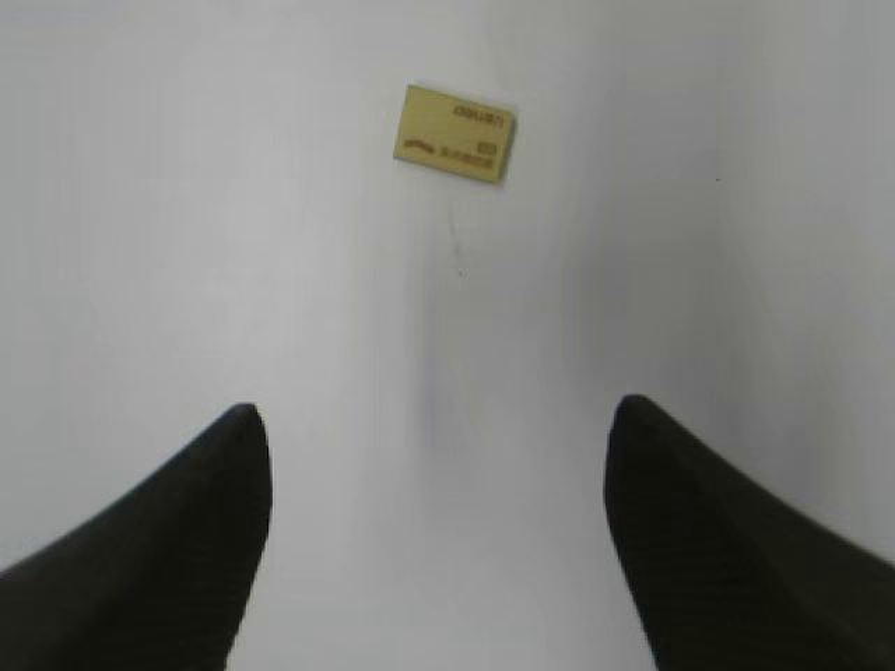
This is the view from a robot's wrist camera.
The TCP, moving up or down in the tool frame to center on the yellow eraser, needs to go 3.9 cm up.
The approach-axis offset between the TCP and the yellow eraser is 9.5 cm.
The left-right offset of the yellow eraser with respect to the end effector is 0.4 cm to the right.
